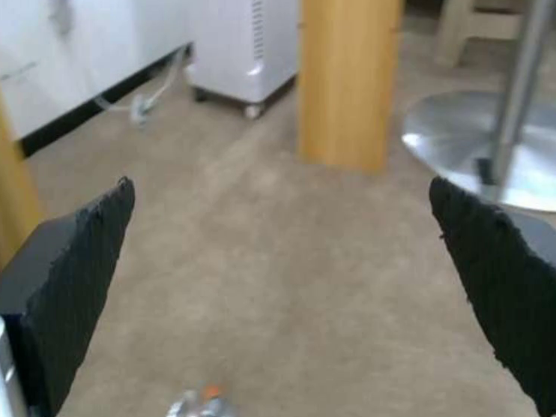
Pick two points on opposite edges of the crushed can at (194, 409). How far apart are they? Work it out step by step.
Physical size ≈ 10.4 cm
Opposite edges: (169, 409), (231, 409)
Size in the image = 231 − 169 = 62 px
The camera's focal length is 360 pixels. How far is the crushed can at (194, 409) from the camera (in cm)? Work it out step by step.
Depth = focal length × physical size ÷ size in the image = 360 × 10.4 ÷ 62 = 60.4 cm
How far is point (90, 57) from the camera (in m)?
1.340
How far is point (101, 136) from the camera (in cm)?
126.0
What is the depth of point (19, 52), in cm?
113.3
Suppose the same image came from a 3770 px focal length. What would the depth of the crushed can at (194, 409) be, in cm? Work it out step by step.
Depth = focal length × physical size ÷ size in the image = 3770 × 10.4 ÷ 62 = 632.4 cm
